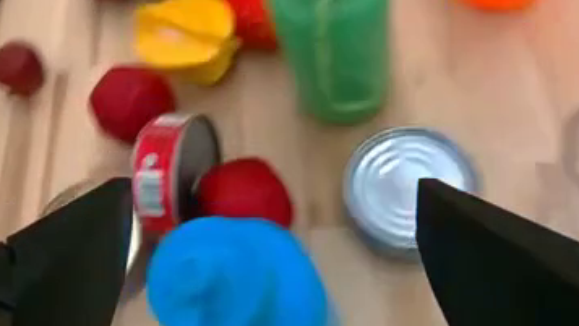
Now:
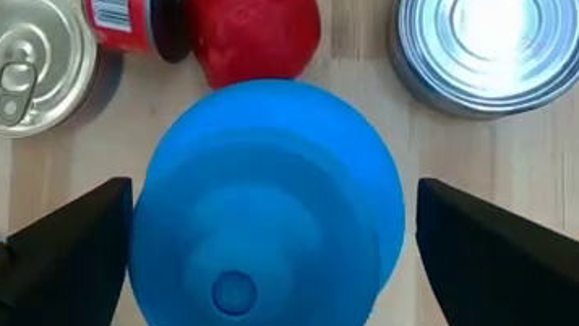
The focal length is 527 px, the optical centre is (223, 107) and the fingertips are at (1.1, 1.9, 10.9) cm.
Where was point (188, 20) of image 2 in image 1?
[202, 205]
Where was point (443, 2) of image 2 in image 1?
[376, 178]
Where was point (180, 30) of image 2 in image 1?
[196, 211]
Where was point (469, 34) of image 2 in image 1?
[396, 198]
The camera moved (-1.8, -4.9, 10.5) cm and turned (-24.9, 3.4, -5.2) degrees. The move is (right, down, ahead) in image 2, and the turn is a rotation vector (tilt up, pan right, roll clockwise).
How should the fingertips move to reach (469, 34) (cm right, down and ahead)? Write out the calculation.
In image 1: (396, 198)
Lens distortion: small
Without the rotation = (396, 198) rotated by (24.9, -3.4, 5.2) degrees = (365, -20)
Shift in x = 365 − 469 = -104 px
Pixels from centre = 365 − 223 = 142 px
Depth = (focal length × move right − pixels from centre × move ahead) / shift = (527 × (-1.8) − 142 × 10.5) / (-104) = (-948.6 − 1491) / (-104) = -2439.6 / (-104) = 23.5 cm
Right of the camera = (x − centre x) × depth / focal length = (469 − 223) × 23.5 / 527 = 11.0 cm
Down from the camera = (y − centre y) × depth / focal length = (34 − 107) × 23.5 / 527 = -3.3 cm
Offset = (right, down, depth) − fingertips = (11.0, -3.3, 23.5) − (1.1, 1.9, 10.9) = (9.9, -5.2, 12.6) cm
Between the fingers? no
